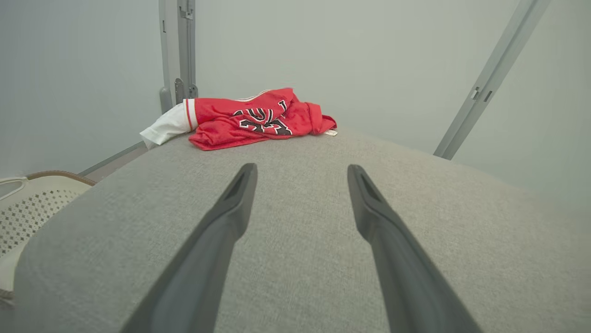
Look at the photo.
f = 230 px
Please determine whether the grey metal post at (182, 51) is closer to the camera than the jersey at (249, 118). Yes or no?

no

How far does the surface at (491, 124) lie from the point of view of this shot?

approximately 72.2 centimetres

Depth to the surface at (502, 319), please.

approximately 20.9 centimetres

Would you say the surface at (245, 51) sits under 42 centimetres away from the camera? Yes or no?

no

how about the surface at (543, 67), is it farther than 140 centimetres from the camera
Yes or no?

no

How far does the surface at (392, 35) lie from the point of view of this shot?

approximately 67.9 centimetres

